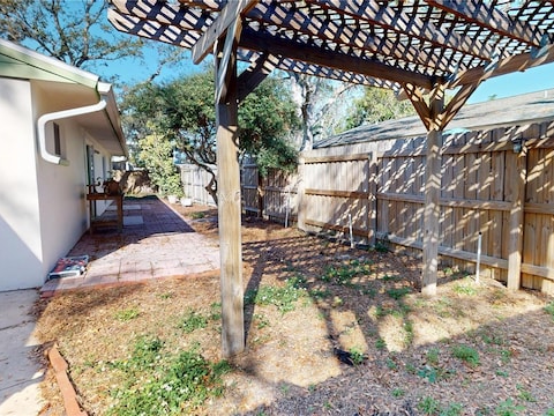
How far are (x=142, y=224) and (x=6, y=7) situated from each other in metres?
9.58

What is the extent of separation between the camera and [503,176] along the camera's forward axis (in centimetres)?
407

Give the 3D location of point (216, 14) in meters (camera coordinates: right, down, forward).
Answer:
(-0.49, -1.59, 2.90)

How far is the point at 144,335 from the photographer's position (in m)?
3.18

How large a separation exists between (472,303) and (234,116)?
3236 millimetres

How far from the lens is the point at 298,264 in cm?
545

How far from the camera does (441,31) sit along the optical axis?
9.65ft

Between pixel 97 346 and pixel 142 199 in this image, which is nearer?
pixel 97 346

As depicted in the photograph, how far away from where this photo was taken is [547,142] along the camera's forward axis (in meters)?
3.61

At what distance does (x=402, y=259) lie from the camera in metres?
5.44

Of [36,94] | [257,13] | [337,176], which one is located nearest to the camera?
[257,13]

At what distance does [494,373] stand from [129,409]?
8.28 feet

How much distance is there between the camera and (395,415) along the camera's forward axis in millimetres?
2070

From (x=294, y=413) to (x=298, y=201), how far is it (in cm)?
631

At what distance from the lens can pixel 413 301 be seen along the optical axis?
3773 mm

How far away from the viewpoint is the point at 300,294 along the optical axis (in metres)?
4.07

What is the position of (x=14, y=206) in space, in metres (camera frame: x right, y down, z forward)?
(-3.03, -0.02, 4.36)

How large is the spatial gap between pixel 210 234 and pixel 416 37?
608 centimetres

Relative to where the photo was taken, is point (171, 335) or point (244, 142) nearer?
point (171, 335)

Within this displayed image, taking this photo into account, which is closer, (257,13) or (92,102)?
(257,13)

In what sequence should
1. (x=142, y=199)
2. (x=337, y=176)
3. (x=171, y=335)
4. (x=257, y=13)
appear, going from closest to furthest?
(x=257, y=13)
(x=171, y=335)
(x=337, y=176)
(x=142, y=199)

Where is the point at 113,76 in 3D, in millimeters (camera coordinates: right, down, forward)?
(-7717, -6266, 17375)

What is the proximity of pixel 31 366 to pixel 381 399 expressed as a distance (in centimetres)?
256
